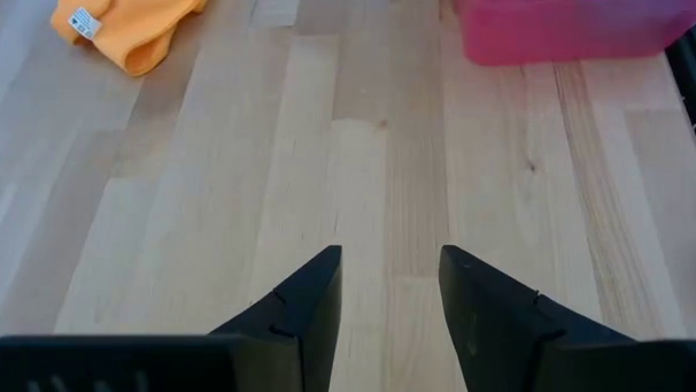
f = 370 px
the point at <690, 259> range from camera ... 24.0 centimetres
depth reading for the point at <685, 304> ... 22.9 centimetres
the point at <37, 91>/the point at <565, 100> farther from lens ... the point at <37, 91>
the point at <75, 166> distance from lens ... 32.8 centimetres
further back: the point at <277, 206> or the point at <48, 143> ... the point at <48, 143>
